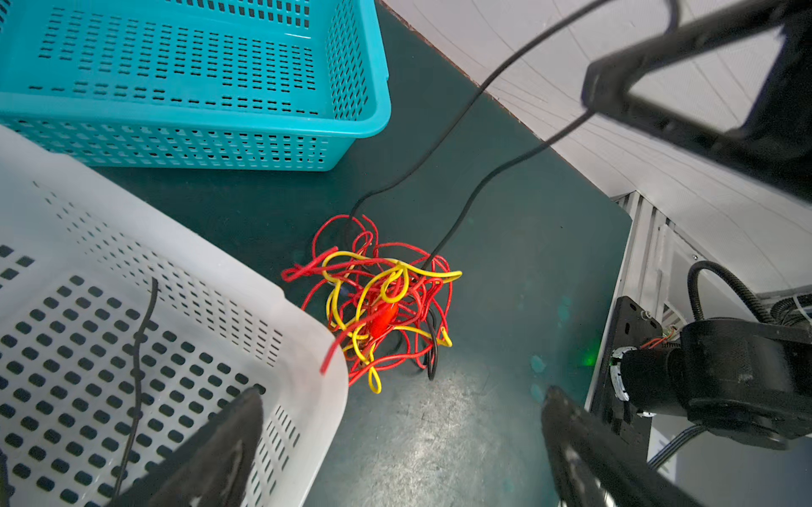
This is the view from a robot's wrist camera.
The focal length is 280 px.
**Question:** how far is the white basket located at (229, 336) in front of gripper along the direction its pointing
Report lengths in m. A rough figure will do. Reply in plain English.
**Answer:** Ignoring sideways offset, the white basket located at (229, 336) is ahead of the fingertips along the gripper's axis by 0.10 metres.

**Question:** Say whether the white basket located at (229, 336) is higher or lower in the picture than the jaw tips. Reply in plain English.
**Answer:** The white basket located at (229, 336) is higher in the picture.

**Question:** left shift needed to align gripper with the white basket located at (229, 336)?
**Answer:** Yes.

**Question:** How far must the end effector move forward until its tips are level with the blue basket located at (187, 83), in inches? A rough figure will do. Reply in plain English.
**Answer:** In the gripper's forward direction, the gap from the tips to the blue basket located at (187, 83) measures 11 inches.

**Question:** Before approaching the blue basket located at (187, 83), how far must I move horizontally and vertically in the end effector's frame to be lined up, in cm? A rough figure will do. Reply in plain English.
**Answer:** The sideways and vertical offset from the gripper's axis to the blue basket located at (187, 83) is 23 centimetres to the left and 10 centimetres up.

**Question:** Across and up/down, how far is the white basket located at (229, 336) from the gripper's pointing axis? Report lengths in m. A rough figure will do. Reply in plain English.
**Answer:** Aligning the claw with the white basket located at (229, 336) in the gripper's own frame takes 0.13 metres to the left and 0.07 metres down.

